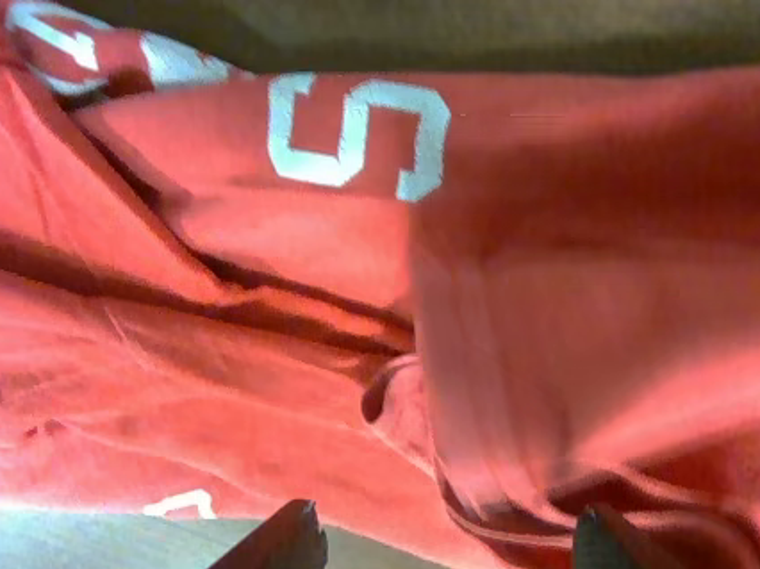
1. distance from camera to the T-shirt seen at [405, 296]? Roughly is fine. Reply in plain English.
The T-shirt sits about 16 centimetres away.
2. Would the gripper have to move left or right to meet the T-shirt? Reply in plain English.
Left, I think.
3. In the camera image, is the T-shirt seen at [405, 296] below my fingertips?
No.
